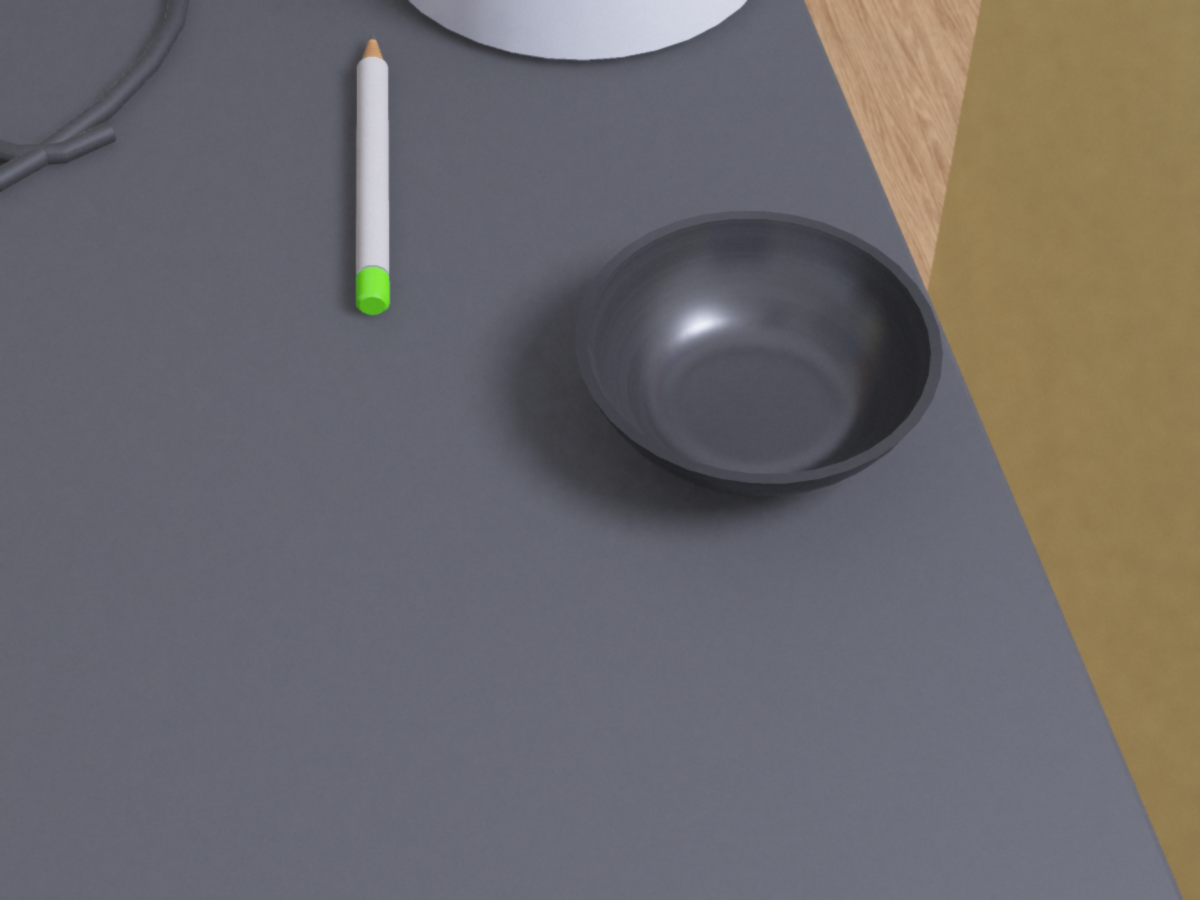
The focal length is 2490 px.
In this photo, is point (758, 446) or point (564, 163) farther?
point (564, 163)

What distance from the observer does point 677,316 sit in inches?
26.07

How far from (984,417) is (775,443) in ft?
2.48

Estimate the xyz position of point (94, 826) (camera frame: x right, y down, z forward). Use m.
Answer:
(-0.115, 0.086, 0.570)

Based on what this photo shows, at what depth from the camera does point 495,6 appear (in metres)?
0.73

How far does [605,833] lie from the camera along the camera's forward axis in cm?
57.2

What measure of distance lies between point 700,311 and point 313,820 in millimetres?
179

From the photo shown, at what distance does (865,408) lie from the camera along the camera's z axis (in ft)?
2.12

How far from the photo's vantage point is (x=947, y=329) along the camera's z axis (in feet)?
4.66

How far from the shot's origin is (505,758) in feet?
1.92

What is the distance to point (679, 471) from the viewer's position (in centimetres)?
60.9

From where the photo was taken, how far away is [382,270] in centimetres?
67.3

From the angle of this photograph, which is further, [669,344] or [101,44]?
[101,44]

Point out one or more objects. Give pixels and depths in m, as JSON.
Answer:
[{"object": "bowl", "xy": [758, 351], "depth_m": 0.663}]

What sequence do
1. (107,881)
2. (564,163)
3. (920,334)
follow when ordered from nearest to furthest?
(107,881), (920,334), (564,163)

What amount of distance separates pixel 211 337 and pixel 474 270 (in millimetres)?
74

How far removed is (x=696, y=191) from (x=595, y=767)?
194 mm

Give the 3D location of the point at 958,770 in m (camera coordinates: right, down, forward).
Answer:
(0.084, 0.075, 0.585)
